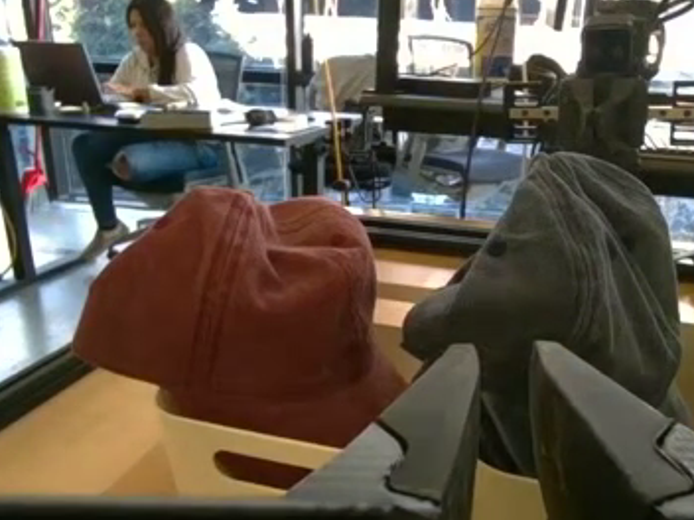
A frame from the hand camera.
From the viewpoint of this photo, pixel (407, 101) is 45 in away.
In the comparison between pixel (103, 164) and pixel (223, 325), the closer to the camera is pixel (223, 325).
The segment joining pixel (113, 237) and pixel (103, 164) has a length of 14 in.
The z-distance from the camera to pixel (144, 300) is 12 in.
The straight-line distance between pixel (144, 300) and pixel (407, 101) is 36 in.
The straight-line distance between pixel (223, 325) and pixel (99, 457) is 6 in.
Pixel (99, 457) has a depth from the camera of 16 in.
